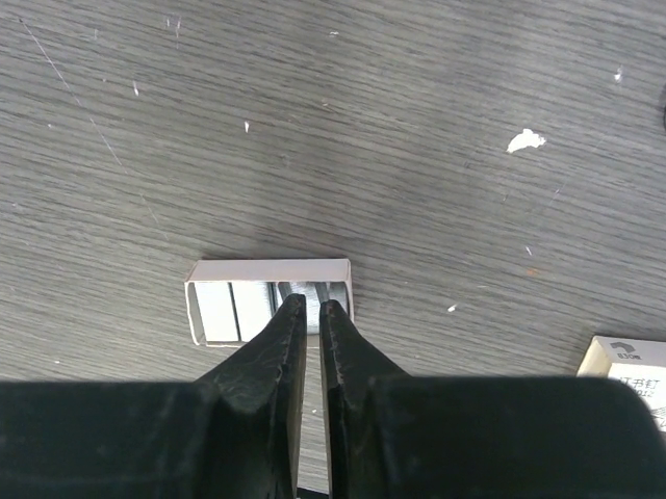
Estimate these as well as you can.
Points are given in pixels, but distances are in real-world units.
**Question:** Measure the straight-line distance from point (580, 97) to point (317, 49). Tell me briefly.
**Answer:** About 7.4 cm, straight-line.

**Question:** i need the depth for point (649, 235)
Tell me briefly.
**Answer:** Roughly 14.4 cm.

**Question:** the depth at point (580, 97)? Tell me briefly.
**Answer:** Point (580, 97) sits about 12.6 cm away.

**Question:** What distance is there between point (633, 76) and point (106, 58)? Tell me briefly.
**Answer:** Looks like 14.7 cm.

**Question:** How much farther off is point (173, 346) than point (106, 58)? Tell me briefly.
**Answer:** It's 5.4 cm deeper.

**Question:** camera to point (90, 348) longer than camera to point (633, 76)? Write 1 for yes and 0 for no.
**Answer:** 1

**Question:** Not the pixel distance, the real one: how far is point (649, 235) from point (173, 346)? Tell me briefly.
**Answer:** The distance is about 17.7 cm.

